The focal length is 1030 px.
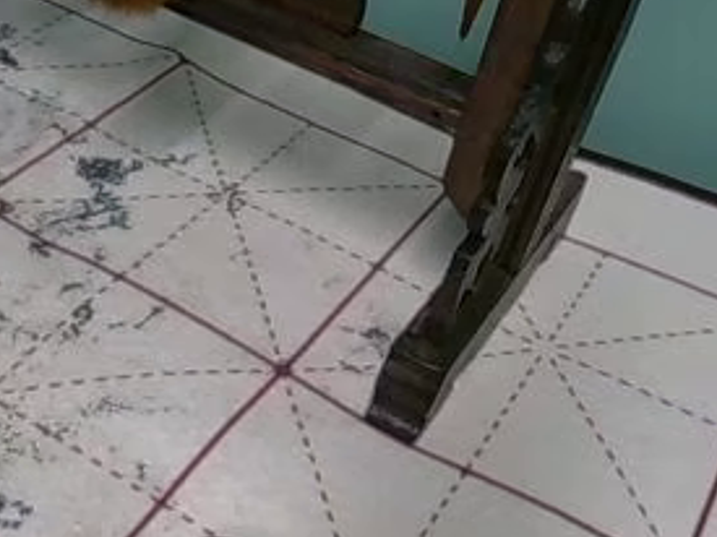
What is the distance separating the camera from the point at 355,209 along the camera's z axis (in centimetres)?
30.1

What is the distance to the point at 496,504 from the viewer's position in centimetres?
22.6

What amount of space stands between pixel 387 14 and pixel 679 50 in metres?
0.091

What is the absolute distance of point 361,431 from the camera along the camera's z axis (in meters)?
0.236

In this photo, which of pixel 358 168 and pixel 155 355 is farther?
pixel 358 168

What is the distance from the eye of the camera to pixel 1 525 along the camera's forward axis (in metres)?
0.198

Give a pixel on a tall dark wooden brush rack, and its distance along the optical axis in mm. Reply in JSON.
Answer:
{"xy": [538, 108], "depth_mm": 212}

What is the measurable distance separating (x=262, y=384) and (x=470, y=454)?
0.167ft

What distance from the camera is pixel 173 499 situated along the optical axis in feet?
0.692

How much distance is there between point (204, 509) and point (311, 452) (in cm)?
3.0

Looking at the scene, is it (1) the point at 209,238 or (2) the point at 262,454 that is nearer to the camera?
(2) the point at 262,454

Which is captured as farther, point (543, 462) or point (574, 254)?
point (574, 254)

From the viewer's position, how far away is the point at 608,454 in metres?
0.243

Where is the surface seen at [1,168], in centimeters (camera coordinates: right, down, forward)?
(-10.1, -2.9, 28.7)

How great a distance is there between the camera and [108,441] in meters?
0.219

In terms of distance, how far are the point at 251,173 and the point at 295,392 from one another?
3.45 inches

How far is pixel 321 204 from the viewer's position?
0.300 m

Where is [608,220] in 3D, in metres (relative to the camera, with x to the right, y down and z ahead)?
(0.073, -0.013, 0.316)
